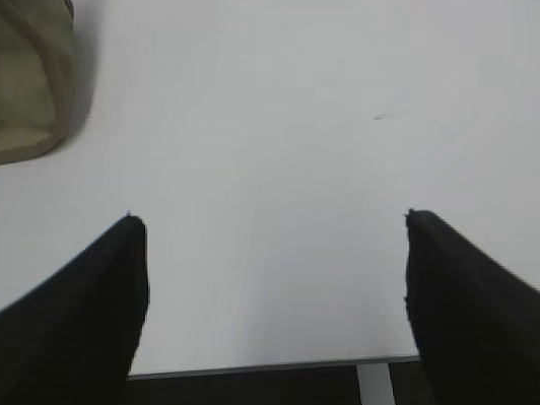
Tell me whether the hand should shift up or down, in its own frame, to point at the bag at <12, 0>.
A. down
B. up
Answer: B
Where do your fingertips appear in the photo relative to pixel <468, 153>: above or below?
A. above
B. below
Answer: B
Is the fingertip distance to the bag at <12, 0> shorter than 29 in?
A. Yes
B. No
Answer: A
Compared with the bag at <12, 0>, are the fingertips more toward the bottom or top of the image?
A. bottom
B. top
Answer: A
